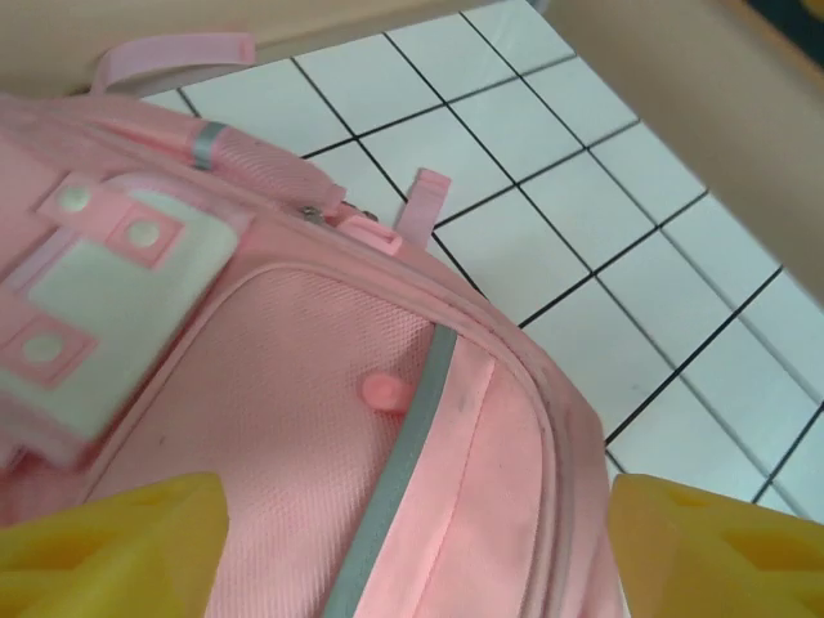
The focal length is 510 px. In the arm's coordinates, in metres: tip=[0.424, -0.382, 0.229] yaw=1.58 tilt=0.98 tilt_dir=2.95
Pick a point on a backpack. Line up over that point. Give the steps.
Backpack: at (207, 314)
Where the gripper would land: (337, 537)
Gap right in the picture ≈ -0.057 m
Gap up in the picture ≈ 0.082 m
Picture right, in the arm's axes = (cos(yaw), sin(yaw)) = (cos(1.58), sin(1.58)) = (-0.009, 1.000)
Picture up, in the arm's axes = (-sin(yaw), cos(yaw)) = (-1.000, -0.009)
Move = gap right × picture right + gap up × picture up = -0.057 × (-0.009, 1.000) + 0.082 × (-1.000, -0.009) = (-0.081, -0.058) m
New position = tip + move = (0.424, -0.382) + (-0.081, -0.058) = (0.343, -0.440) m
Distance to move = √((-0.081)² + (-0.058)²) = 0.100 m
Already lined up (within 0.02 m)? 0.100 ≥ 0.02, so no
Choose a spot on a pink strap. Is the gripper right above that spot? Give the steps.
Pink strap: at (147, 54)
Where the gripper would land: (337, 537)
Gap right in the picture ≈ -0.150 m
Gap up in the picture ≈ 0.330 m
Picture right, in the arm's axes = (cos(yaw), sin(yaw)) = (cos(1.58), sin(1.58)) = (-0.009, 1.000)
Picture up, in the arm's axes = (-sin(yaw), cos(yaw)) = (-1.000, -0.009)
Move = gap right × picture right + gap up × picture up = -0.150 × (-0.009, 1.000) + 0.330 × (-1.000, -0.009) = (-0.329, -0.153) m
New position = tip + move = (0.424, -0.382) + (-0.329, -0.153) = (0.095, -0.535) m
Distance to move = √((-0.329)² + (-0.153)²) = 0.363 m
Lined up (within 0.02 m)? 0.363 ≥ 0.02, so no
